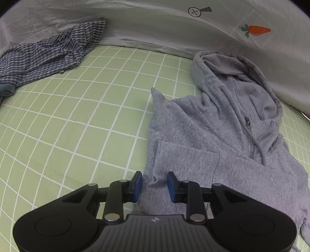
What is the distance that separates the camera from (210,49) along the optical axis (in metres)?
0.284

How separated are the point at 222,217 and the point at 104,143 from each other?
168 millimetres

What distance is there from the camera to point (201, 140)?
0.576 feet

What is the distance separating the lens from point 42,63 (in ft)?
0.780

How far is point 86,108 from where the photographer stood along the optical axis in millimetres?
211

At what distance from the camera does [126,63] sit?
27.8 cm

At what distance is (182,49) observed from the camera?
0.302 m

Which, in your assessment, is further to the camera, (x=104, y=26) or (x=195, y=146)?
(x=104, y=26)

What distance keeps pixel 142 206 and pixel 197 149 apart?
93 millimetres

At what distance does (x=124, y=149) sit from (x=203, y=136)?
104 millimetres

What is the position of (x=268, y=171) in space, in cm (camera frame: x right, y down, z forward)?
(16.9, 4.5, 16.5)

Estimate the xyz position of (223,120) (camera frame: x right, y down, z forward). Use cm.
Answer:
(11.3, -3.5, 21.6)

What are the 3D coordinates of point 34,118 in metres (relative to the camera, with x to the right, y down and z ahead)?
(-0.219, -0.043, 0.192)

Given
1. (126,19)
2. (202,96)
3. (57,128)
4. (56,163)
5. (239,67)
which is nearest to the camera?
(56,163)

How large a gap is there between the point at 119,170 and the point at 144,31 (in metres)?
0.331

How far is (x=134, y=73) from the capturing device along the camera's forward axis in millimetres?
263

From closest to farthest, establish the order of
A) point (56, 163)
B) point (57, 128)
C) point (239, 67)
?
point (56, 163)
point (57, 128)
point (239, 67)

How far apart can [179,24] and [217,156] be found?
0.295m

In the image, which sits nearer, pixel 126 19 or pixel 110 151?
pixel 110 151

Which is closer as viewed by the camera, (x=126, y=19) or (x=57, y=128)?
(x=57, y=128)

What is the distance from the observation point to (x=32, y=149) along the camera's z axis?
0.167 metres

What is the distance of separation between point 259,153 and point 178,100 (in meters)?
0.159

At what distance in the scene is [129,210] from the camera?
15.3 cm
